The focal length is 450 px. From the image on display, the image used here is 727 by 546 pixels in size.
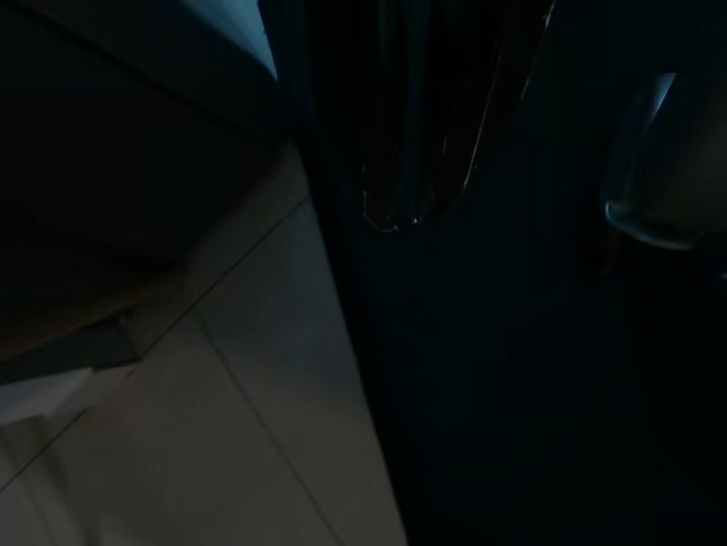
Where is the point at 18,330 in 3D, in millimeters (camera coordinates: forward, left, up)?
(517, 396, -55)

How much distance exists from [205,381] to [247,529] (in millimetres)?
263

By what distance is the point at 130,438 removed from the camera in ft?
2.778

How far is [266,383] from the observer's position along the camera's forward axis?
0.771 meters

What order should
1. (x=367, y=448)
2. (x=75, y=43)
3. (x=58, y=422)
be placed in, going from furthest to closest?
(x=58, y=422) → (x=367, y=448) → (x=75, y=43)

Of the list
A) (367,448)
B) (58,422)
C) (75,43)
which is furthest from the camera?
(58,422)

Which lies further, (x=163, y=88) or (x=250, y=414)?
(x=250, y=414)

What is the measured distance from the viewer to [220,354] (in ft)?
2.618

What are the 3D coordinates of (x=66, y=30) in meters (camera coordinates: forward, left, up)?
(0.384, 0.254, 0.217)

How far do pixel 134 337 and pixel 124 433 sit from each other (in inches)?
7.25

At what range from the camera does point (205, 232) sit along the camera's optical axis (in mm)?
798

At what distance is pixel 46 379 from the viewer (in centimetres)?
70.9

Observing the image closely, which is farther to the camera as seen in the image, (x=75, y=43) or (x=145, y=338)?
(x=145, y=338)

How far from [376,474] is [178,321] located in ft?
1.450

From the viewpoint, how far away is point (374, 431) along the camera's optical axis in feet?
2.304

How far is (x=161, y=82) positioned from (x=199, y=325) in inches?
17.76

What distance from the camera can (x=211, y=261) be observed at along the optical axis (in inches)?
31.70

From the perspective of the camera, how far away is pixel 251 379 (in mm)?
780

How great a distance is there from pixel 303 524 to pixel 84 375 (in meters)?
0.449

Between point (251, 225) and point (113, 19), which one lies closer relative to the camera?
point (113, 19)

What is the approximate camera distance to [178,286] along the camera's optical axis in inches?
32.36

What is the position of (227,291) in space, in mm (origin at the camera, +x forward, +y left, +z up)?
(796, 237, -16)

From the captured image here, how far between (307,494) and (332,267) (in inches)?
14.72
